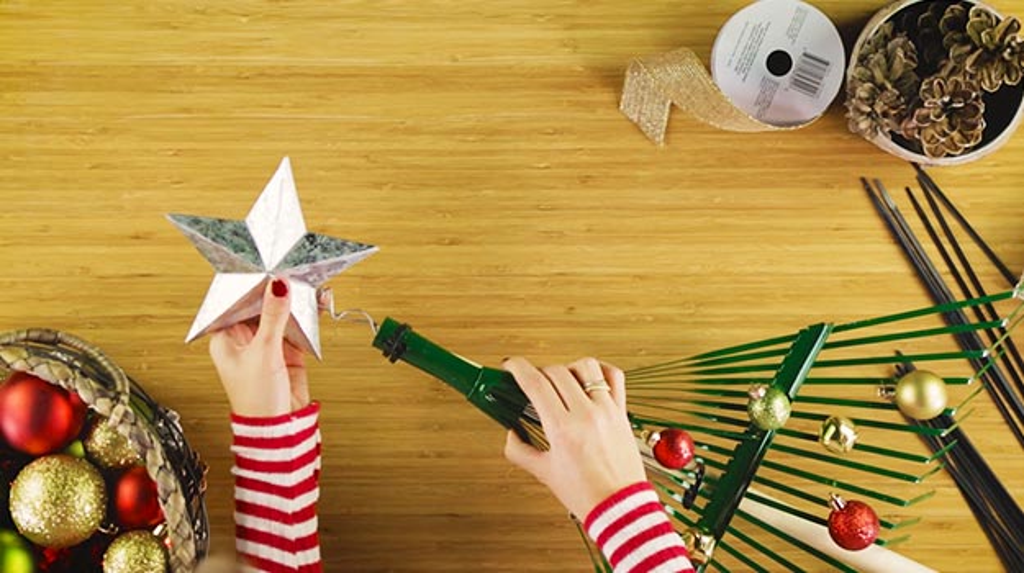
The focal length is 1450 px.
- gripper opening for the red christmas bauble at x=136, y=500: 4.2cm
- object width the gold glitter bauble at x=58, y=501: 6.7cm
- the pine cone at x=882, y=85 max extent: 8.6cm
